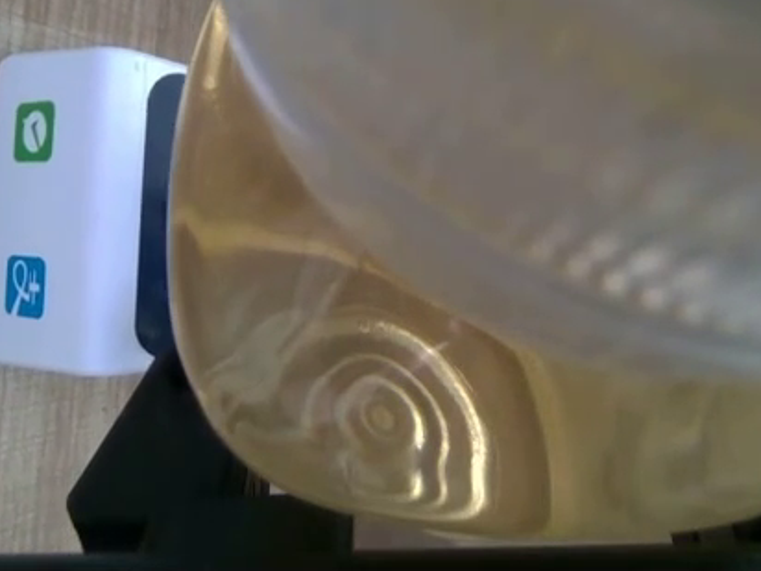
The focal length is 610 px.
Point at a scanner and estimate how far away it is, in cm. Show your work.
Location: (58, 220)
Endpoints: (74, 373), (88, 48)
Size in pixels = √((88 − 74)² + (373 − 48)²) = 325 px
Real size ≈ 9.0 cm
Distance from the camera = focal length × real size ÷ size in pixels = 610 × 9.0 ÷ 325 = 16.9 cm
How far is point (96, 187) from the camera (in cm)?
16.6
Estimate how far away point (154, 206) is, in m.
0.174
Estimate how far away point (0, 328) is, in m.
0.176
